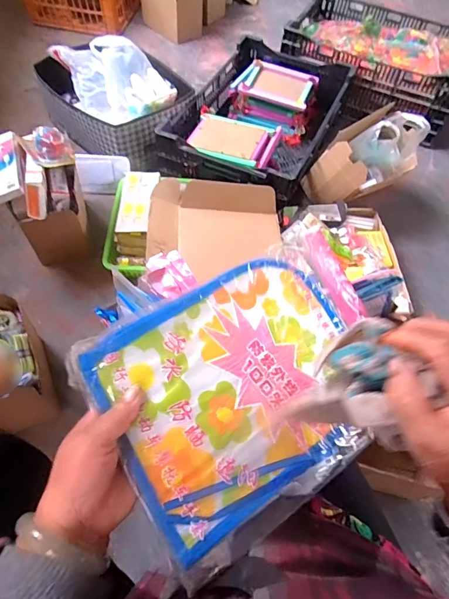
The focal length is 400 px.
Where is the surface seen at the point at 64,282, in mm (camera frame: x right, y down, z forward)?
(-403, -44, 1009)

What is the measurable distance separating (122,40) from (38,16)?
74.0 centimetres

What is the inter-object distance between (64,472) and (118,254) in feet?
2.490

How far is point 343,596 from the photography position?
0.242m

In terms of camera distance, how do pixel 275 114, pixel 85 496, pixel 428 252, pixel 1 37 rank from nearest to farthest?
pixel 85 496 < pixel 428 252 < pixel 275 114 < pixel 1 37

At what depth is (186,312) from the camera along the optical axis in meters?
0.382

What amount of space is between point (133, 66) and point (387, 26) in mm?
985

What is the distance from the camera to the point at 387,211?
3.976 ft

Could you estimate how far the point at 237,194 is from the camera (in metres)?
1.047

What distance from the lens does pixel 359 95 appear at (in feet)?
4.472

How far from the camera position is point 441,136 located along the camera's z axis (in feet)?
4.563

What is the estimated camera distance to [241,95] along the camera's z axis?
1.333m

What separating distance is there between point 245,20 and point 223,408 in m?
2.035

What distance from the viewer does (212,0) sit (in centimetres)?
175.1

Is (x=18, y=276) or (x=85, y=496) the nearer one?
(x=85, y=496)

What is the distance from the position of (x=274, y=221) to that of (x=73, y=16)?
4.445 feet

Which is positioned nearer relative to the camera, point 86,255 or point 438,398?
point 438,398

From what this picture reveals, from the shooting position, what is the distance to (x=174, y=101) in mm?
1179

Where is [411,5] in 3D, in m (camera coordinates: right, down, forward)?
(0.972, -1.525, 2.076)

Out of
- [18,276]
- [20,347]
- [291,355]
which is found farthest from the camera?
[18,276]

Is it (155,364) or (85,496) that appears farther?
(155,364)

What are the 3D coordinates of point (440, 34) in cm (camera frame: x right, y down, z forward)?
(79.1, -97.1, 146.5)

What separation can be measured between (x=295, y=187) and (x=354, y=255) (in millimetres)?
231
